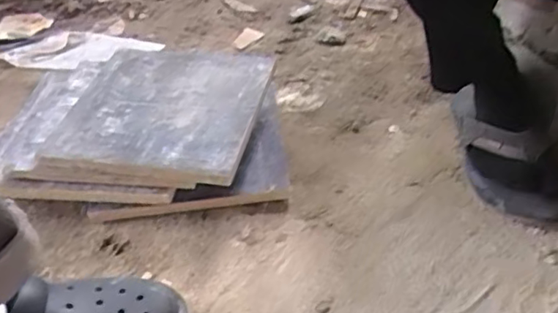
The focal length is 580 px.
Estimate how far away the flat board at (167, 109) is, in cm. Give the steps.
Edge pixels: (33, 171), (273, 59)
True size ≈ 35.2 cm
Size in the image = √((273 − 33)² + (171 − 59)²) = 265 px
Distance = focal length × true size / size in the image = 580 × 35.2 / 265 = 77.0 cm
